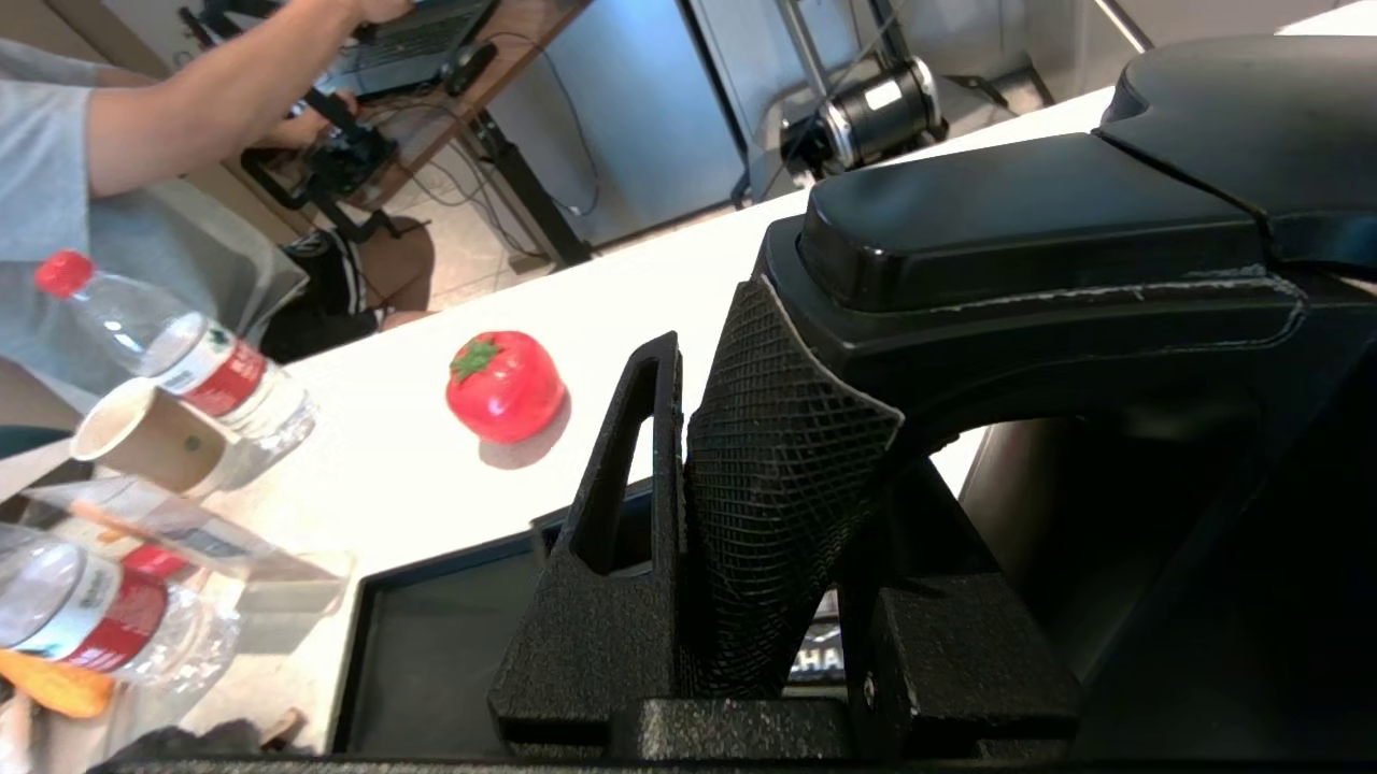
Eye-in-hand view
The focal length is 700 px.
For an arm entering from the left edge of the camera's view, which of the paper cup or the red tomato at (504, 393) is first in line?
Answer: the paper cup
With the camera looking straight north, which compass direction, east or west, leads from the paper cup toward the red tomato at (504, 393)?
Answer: east
